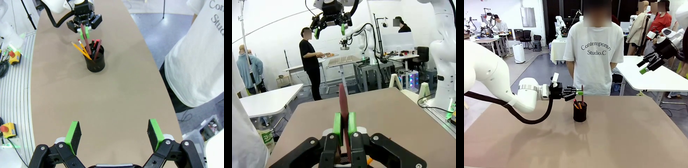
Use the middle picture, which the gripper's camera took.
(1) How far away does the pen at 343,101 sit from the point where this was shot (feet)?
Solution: Around 0.5 feet
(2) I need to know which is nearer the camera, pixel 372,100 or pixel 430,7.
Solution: Pixel 372,100
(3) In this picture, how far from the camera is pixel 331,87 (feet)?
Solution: Around 13.9 feet
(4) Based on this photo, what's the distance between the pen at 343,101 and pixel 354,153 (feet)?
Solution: Around 0.2 feet
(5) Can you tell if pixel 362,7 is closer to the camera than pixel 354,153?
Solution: No
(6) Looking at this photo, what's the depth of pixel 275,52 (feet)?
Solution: Around 13.2 feet
